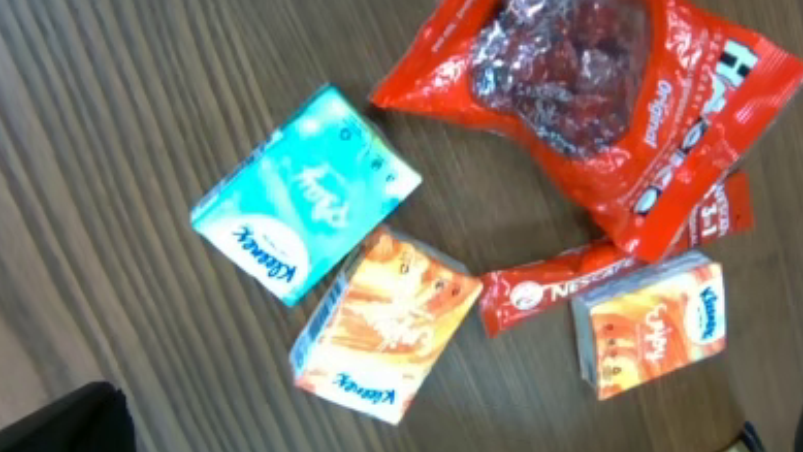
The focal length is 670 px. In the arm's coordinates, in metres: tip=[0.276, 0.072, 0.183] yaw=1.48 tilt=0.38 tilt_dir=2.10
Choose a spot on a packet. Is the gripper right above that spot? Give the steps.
Packet: pixel (403, 294)
Spot straight below the gripper: (323, 170)
Offset right in the image ≈ 0.030 m
Offset up in the image ≈ -0.054 m
Image right, in the arm's axes = (cos(yaw), sin(yaw)) = (cos(1.48), sin(1.48)) = (0.091, 0.996)
Image up, in the arm's axes = (-sin(yaw), cos(yaw)) = (-0.996, 0.091)
Move = offset right × image right + offset up × image up = 0.030 × (0.091, 0.996) + (-0.054) × (-0.996, 0.091) = (0.057, 0.025) m
Target = tip + move = (0.276, 0.072) + (0.057, 0.025) = (0.333, 0.097) m
Distance to move = √(0.057² + 0.025²) = 0.062 m
Lined up (within 0.02 m)? 0.062 ≥ 0.02, so no
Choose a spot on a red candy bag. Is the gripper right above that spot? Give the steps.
Red candy bag: pixel (576, 65)
Spot straight below the gripper: (323, 170)
Offset right in the image ≈ 0.100 m
Offset up in the image ≈ 0.039 m
Image right, in the arm's axes = (cos(yaw), sin(yaw)) = (cos(1.48), sin(1.48)) = (0.091, 0.996)
Image up, in the arm's axes = (-sin(yaw), cos(yaw)) = (-0.996, 0.091)
Move = offset right × image right + offset up × image up = 0.100 × (0.091, 0.996) + 0.039 × (-0.996, 0.091) = (-0.030, 0.103) m
Target = tip + move = (0.276, 0.072) + (-0.030, 0.103) = (0.246, 0.175) m
Distance to move = √((-0.030)² + 0.103²) = 0.107 m
Lined up (within 0.02 m)? 0.107 ≥ 0.02, so no
